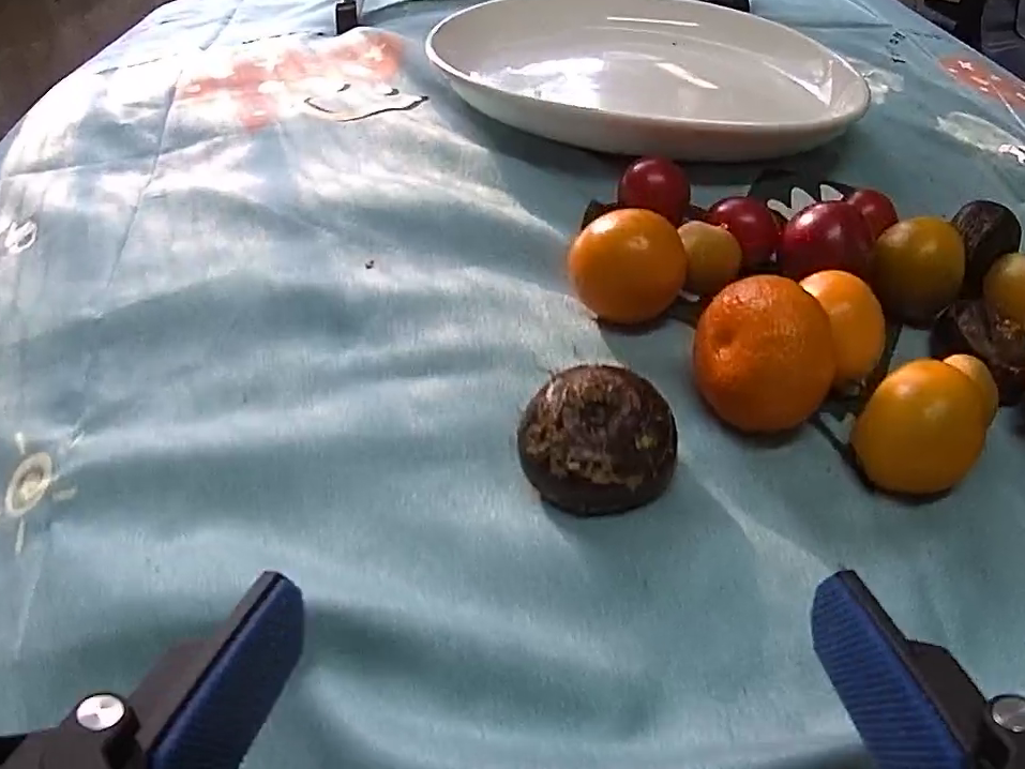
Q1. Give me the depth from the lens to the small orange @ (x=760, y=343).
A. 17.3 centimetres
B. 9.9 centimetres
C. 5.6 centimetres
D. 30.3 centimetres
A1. A

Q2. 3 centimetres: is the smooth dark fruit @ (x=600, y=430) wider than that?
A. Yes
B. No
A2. A

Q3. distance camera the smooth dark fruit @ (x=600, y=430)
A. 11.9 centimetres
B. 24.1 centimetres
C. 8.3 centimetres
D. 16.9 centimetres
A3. D

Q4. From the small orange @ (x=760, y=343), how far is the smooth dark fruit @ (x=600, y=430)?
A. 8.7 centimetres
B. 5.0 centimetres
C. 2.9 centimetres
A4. B

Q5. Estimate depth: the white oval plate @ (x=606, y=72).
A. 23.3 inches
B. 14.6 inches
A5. B

